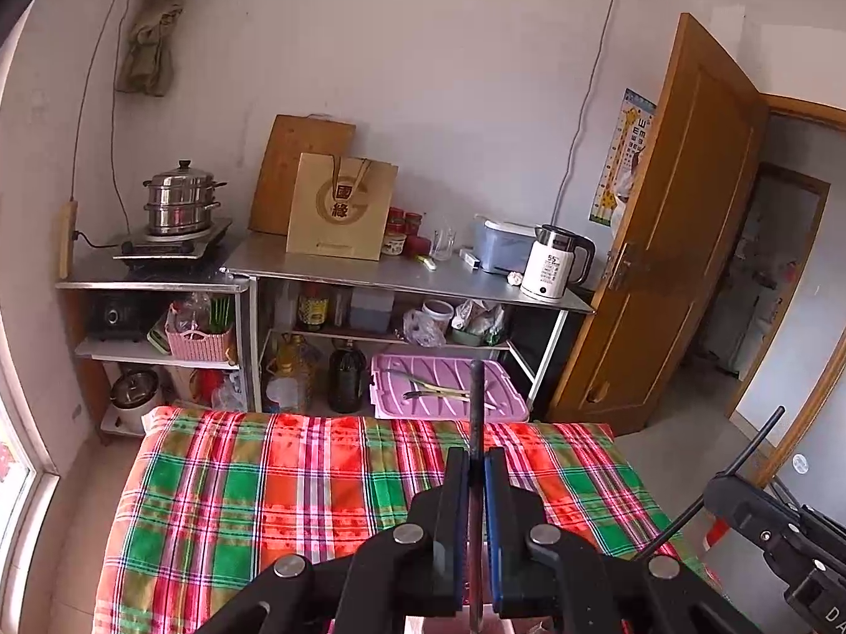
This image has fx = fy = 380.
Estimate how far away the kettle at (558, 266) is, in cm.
124.9
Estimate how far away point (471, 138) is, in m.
1.310
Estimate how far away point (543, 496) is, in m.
0.526
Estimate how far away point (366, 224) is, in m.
1.124
